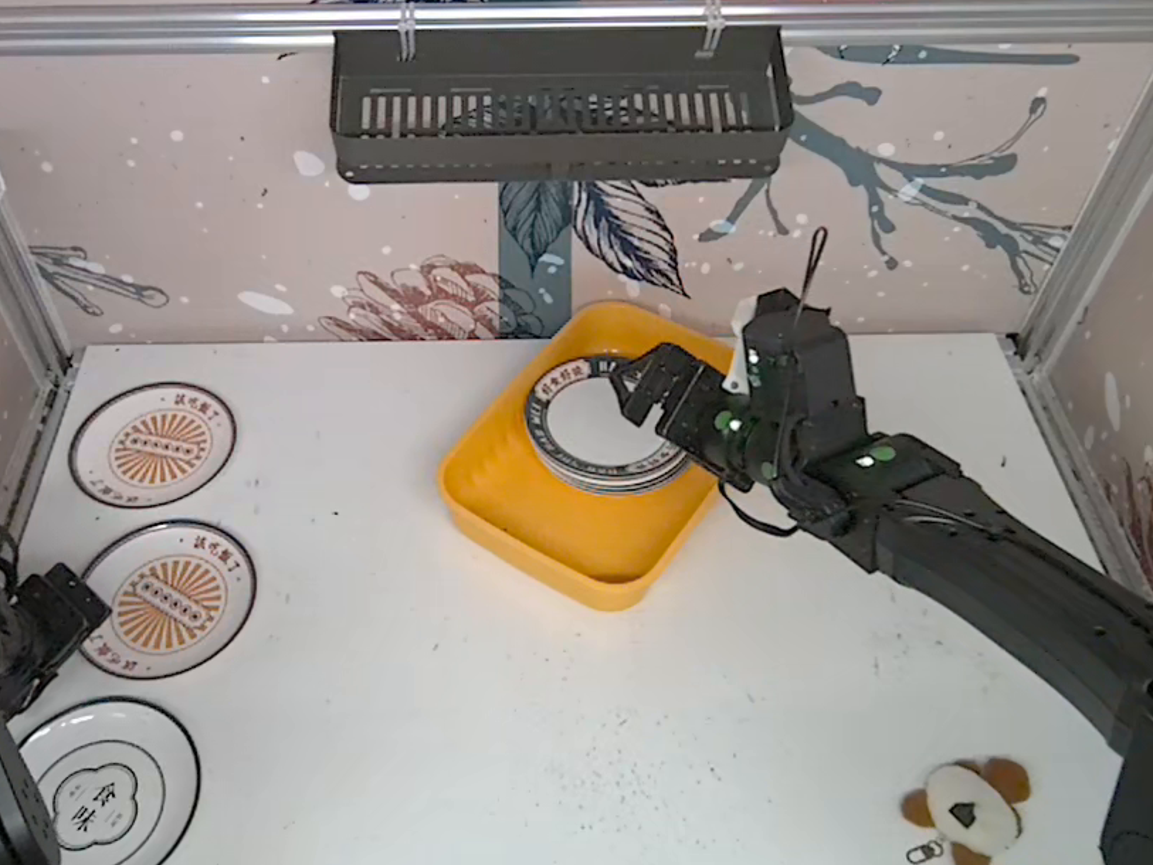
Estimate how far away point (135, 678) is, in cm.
94.9
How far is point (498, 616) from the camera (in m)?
1.003
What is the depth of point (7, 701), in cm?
84.9
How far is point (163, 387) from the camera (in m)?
1.175
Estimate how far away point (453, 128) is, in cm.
106.2
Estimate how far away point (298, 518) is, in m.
1.076
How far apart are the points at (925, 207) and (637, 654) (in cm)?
58.8
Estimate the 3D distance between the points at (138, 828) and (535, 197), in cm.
73.2
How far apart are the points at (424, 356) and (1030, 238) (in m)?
0.705
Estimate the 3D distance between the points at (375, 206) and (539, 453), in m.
0.326
